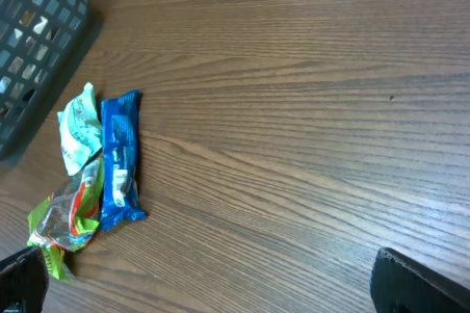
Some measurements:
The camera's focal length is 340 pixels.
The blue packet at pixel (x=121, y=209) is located 33.3 cm from the end effector's fingertips.
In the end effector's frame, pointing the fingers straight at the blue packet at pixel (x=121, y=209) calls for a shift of 10.6 cm left and 17.3 cm down.
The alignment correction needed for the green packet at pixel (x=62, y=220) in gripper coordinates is 18.1 cm left and 19.1 cm down.
